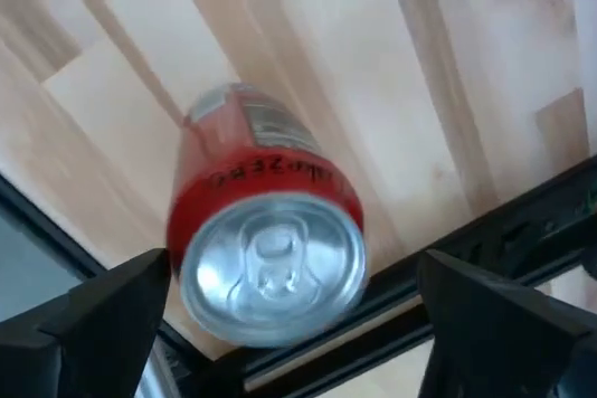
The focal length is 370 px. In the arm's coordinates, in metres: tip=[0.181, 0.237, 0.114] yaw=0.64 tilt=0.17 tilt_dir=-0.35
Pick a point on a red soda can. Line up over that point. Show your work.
Red soda can: at (266, 239)
Where the gripper would land: (295, 265)
Offset right in the image ≈ -0.009 m
Offset up in the image ≈ 0.012 m
Image right, in the arm's axes = (cos(yaw), sin(yaw)) = (cos(0.64), sin(0.64)) = (0.802, 0.597)
Image up, in the arm's axes = (-sin(yaw), cos(yaw)) = (-0.597, 0.802)
Move = offset right × image right + offset up × image up = -0.009 × (0.802, 0.597) + 0.012 × (-0.597, 0.802) = (-0.014, 0.004) m
Goal = tip + move = (0.181, 0.237) + (-0.014, 0.004) = (0.167, 0.241) m
Length of the move = √((-0.014)² + 0.004²) = 0.015 m
Already lined up (within 0.02 m)? 0.015 < 0.02, so yes
